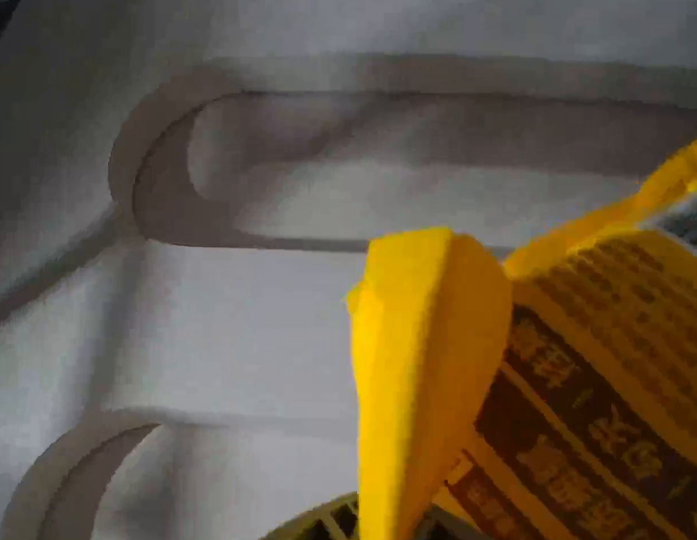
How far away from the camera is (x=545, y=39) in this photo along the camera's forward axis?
1.899 meters

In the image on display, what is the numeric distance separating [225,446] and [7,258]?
3.165ft

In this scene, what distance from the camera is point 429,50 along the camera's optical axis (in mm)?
1945

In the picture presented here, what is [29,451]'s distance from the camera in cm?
145.6

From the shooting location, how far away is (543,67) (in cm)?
190.1

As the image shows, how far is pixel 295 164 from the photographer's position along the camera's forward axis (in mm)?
2057

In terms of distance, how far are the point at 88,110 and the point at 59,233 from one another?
52.6cm

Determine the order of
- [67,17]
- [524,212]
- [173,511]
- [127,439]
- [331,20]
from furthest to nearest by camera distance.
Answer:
1. [67,17]
2. [331,20]
3. [524,212]
4. [127,439]
5. [173,511]

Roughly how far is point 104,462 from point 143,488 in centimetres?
15.7

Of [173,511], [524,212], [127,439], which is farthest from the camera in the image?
[524,212]

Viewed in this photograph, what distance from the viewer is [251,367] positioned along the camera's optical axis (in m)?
1.493

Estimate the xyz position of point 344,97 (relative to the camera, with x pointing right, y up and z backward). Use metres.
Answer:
(-0.019, 0.667, -2.174)

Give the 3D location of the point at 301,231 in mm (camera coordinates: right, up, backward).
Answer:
(-164, 138, -1922)

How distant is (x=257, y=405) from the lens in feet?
4.719

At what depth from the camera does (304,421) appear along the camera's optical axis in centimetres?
142.7

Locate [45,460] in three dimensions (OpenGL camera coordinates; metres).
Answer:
(-0.861, -0.520, -1.474)

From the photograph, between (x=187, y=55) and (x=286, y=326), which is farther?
(x=187, y=55)

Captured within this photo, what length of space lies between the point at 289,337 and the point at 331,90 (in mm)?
1098

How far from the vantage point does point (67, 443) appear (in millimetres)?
1503

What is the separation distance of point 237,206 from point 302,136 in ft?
1.210

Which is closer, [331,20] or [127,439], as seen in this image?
[127,439]

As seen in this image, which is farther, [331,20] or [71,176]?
[331,20]

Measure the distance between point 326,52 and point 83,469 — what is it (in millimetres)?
1605
